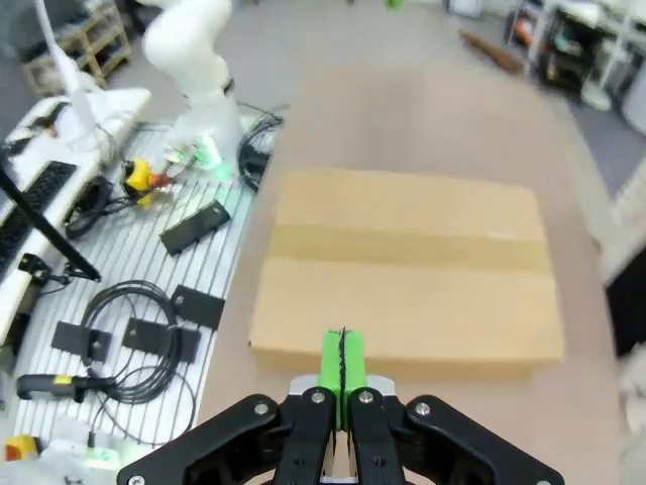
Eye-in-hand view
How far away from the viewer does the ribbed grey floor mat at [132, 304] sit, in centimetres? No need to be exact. approximately 65 cm
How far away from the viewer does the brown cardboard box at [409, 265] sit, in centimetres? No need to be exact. approximately 40 cm
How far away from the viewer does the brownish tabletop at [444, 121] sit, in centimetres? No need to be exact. approximately 69 cm
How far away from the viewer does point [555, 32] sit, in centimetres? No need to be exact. approximately 209 cm
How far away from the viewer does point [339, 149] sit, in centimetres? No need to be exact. approximately 65 cm
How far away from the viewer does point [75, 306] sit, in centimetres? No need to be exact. approximately 65 cm
